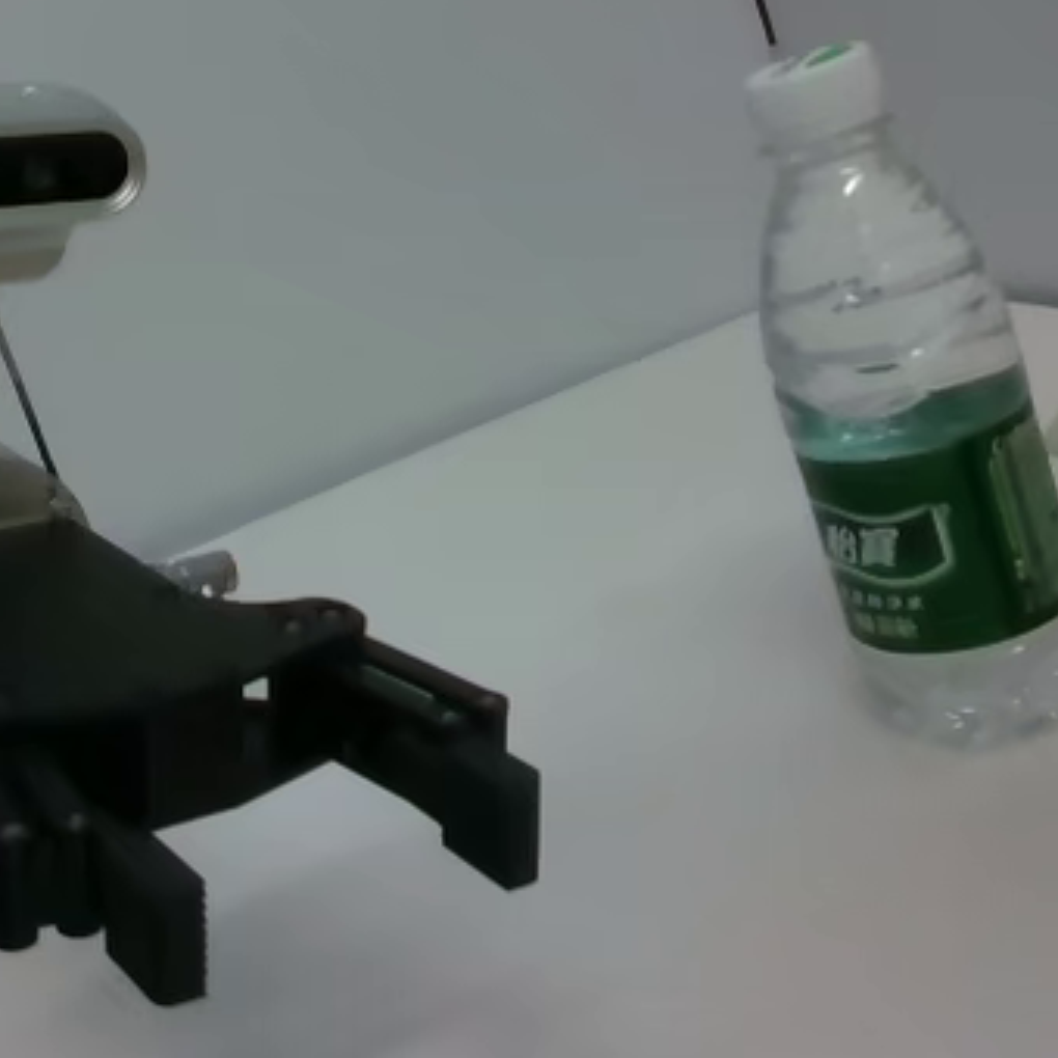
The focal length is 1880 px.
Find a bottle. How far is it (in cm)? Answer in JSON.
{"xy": [894, 350], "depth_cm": 45.8}
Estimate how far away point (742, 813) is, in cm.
49.5
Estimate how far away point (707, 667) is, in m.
0.587
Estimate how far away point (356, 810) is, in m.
0.572
